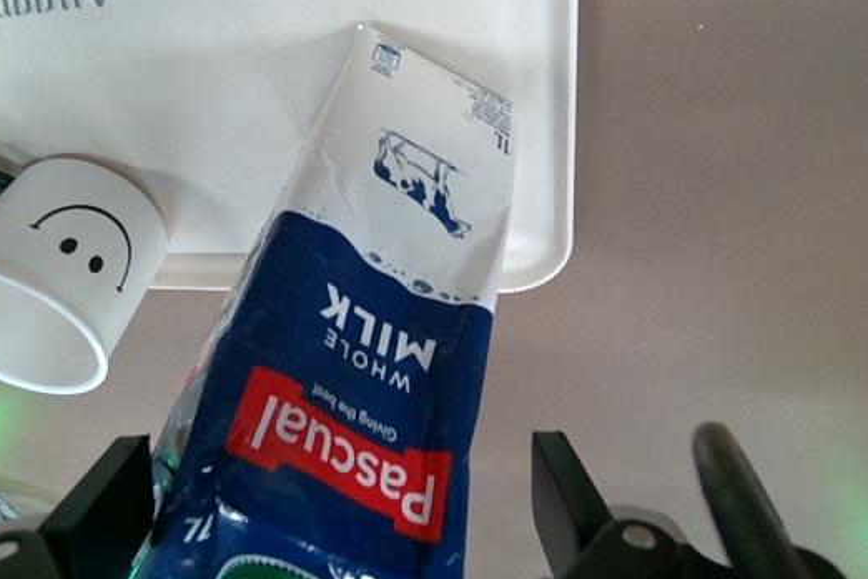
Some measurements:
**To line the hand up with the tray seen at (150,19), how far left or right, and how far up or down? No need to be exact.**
Left by 9cm; up by 13cm

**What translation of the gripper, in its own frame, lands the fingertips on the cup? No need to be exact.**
Left by 14cm; up by 3cm; forward by 14cm

